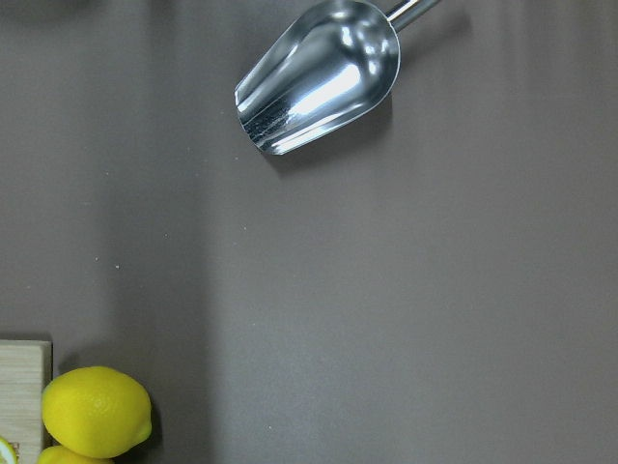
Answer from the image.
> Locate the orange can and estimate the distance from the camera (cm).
This photo doesn't show any orange can.
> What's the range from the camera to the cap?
I can't find the cap in this picture.
